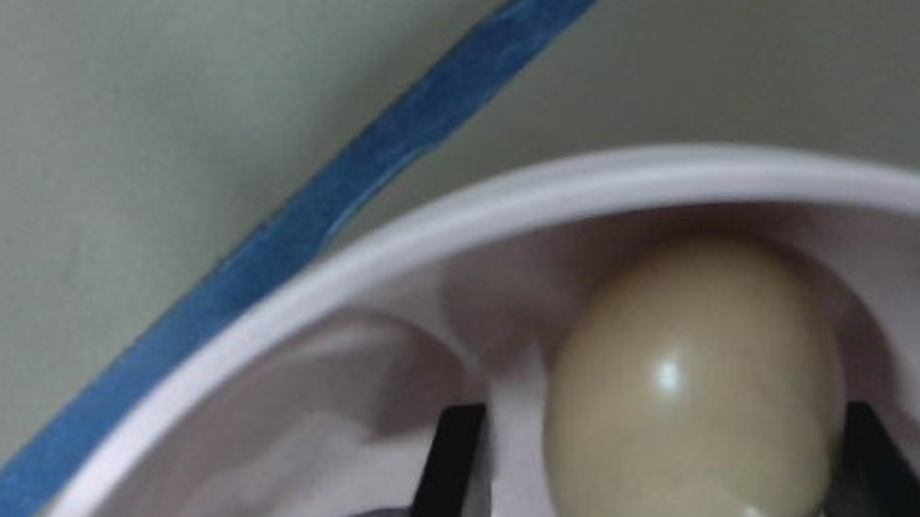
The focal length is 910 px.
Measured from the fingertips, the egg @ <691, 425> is 4 centimeters away.
